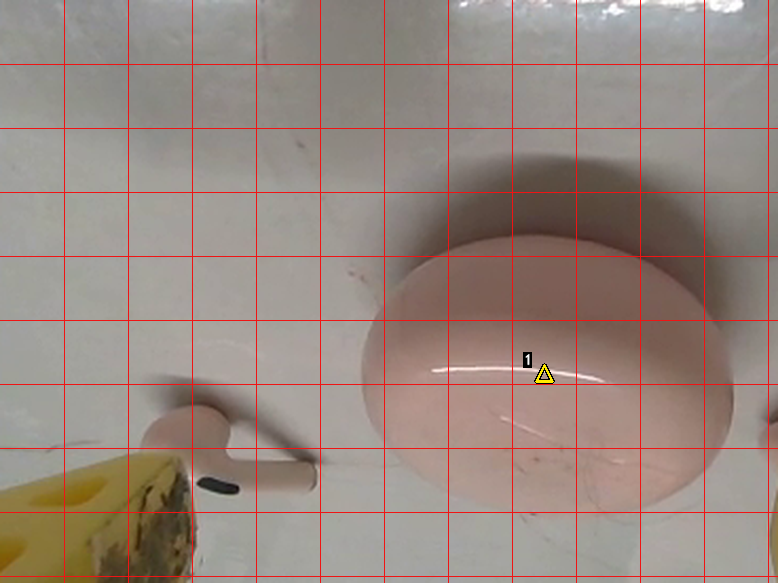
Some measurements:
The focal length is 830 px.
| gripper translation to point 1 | right: 7 mm / up: 11 mm / forward: 8 mm |
